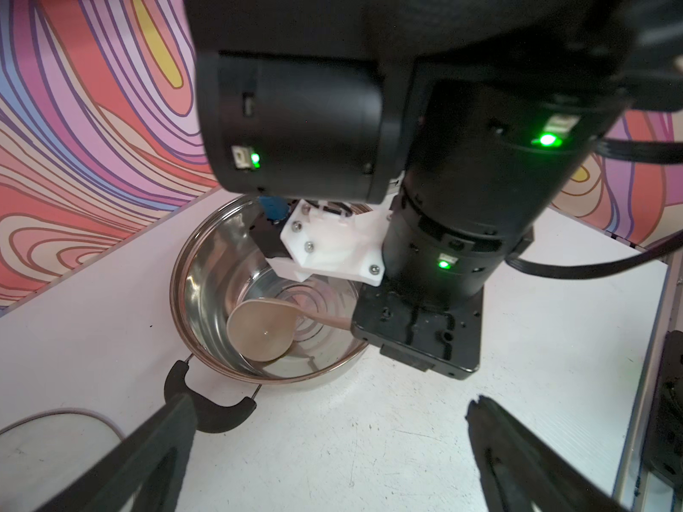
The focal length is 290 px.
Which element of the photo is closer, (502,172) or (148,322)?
(502,172)

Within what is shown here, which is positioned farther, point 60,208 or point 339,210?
point 60,208

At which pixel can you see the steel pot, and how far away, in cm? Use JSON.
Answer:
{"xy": [205, 266], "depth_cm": 36.0}

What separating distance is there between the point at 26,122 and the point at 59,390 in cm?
33.1

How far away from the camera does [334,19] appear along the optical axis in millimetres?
69

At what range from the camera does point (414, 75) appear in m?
0.08

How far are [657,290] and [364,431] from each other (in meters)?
0.50

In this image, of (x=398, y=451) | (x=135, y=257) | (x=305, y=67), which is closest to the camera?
(x=305, y=67)

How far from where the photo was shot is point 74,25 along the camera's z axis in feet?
1.16

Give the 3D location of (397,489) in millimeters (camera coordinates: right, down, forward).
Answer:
(59, 231, 309)

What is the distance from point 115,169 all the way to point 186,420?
53.2 centimetres

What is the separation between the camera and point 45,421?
0.33 meters

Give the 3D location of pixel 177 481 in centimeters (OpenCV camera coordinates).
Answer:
(-5.0, 6.4, 8.6)

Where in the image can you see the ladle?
[260, 330]

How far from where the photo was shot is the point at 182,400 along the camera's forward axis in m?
0.09

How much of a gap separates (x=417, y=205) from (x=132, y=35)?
20.61 inches

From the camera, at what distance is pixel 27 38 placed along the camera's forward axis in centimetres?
33.0

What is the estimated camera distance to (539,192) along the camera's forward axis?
96 millimetres

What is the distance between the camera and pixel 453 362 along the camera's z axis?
14.2cm
